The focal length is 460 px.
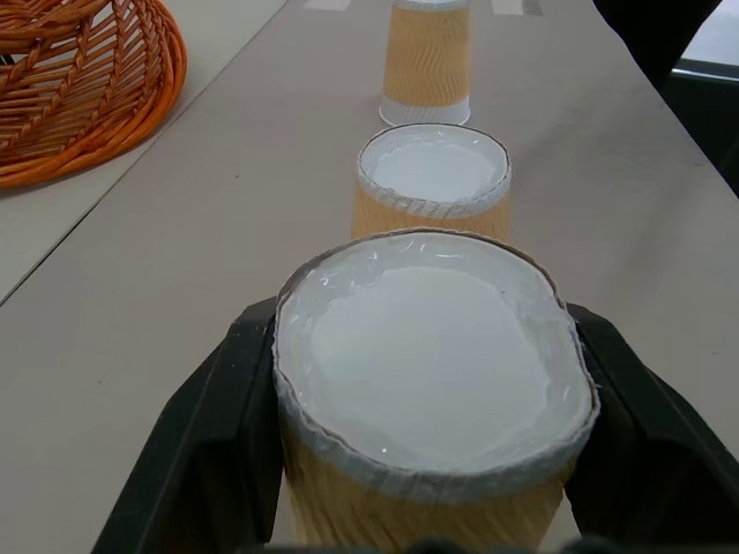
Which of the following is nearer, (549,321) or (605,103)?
(549,321)

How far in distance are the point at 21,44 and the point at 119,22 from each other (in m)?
0.068

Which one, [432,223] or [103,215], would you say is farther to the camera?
[103,215]

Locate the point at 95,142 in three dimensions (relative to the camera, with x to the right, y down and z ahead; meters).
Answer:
(-0.175, -0.088, 0.287)

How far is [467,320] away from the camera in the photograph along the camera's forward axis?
0.241 ft

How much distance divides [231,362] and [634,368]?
0.060 m

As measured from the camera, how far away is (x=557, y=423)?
0.060 metres

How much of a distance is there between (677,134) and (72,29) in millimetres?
404

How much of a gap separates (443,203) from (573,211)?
15.5 cm

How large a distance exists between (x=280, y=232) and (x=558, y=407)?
0.672 feet

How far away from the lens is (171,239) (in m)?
0.246

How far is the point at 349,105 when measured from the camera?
14.02 inches

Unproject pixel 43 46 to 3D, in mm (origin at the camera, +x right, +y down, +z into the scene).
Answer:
(-190, -136, 261)

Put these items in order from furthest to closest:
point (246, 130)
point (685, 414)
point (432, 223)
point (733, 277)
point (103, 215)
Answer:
point (246, 130)
point (103, 215)
point (733, 277)
point (432, 223)
point (685, 414)

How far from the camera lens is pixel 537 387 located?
0.211 feet

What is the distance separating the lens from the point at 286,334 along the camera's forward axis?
0.071 meters

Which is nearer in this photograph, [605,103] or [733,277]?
[733,277]

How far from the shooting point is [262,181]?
283 millimetres

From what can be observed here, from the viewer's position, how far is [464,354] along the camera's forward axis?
6.9 centimetres

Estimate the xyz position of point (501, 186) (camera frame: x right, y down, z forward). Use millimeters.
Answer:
(42, -29, 143)

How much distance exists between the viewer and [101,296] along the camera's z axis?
21.8 centimetres

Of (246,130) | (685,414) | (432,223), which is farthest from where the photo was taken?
(246,130)

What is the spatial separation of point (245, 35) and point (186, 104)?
16.3cm
